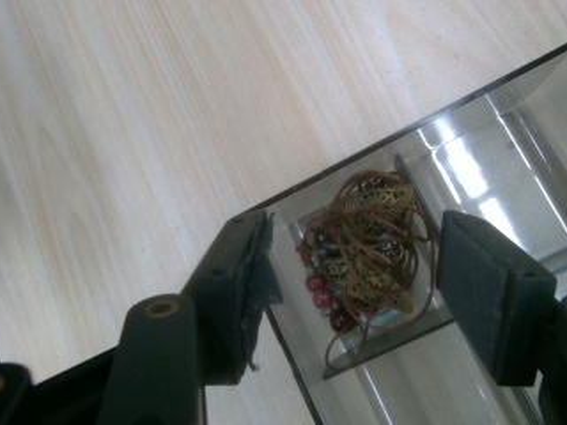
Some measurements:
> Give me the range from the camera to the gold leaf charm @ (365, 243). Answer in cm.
roughly 14.0 centimeters
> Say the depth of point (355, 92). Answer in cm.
roughly 16.4 centimeters
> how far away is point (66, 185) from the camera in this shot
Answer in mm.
roughly 200 millimeters
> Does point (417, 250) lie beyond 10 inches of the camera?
no
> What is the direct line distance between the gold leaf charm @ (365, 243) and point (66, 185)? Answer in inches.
roughly 6.0 inches
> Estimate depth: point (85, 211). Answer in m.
roughly 0.196 meters
